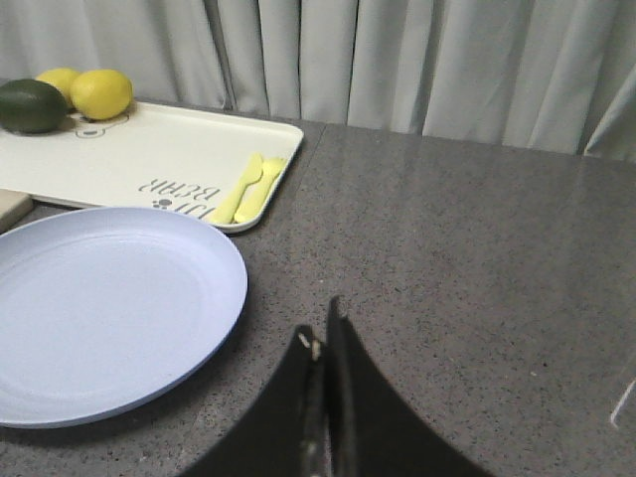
<question>Do you need to move left to be aligned with the plate at (100, 309)? Reply YES or NO.</question>
<answer>YES</answer>
